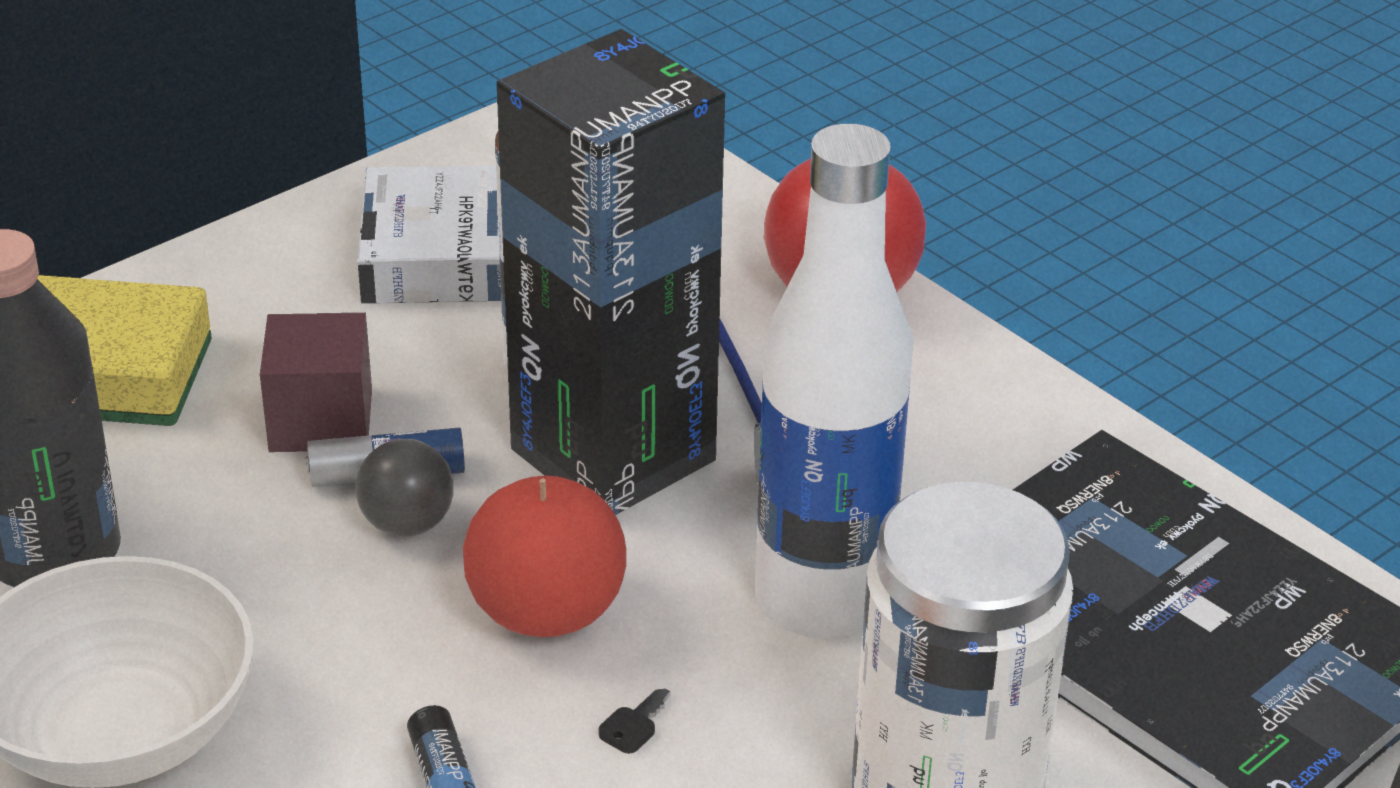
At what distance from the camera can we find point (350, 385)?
116.4 centimetres

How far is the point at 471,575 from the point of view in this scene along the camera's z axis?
1.07 m

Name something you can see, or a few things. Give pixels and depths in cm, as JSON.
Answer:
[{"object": "box", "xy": [429, 235], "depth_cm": 127.8}]

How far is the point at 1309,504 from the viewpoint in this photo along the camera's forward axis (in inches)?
86.70

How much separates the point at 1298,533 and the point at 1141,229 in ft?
4.60

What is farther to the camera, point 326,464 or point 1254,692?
point 326,464

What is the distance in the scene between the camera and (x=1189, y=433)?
2276 mm

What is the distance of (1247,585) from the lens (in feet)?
3.62

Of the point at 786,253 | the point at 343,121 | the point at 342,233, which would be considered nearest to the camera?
the point at 786,253

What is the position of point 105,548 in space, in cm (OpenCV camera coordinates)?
(-26.0, 6.8, 111.7)

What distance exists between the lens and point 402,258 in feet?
4.14

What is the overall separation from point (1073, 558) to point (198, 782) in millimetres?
384

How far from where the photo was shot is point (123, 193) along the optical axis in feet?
5.32

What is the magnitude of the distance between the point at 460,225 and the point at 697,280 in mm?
215

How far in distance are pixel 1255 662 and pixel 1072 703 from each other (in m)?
0.08

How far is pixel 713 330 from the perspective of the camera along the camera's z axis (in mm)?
1135

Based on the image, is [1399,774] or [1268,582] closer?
[1399,774]

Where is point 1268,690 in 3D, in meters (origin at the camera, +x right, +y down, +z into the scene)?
(0.234, 0.122, 1.053)
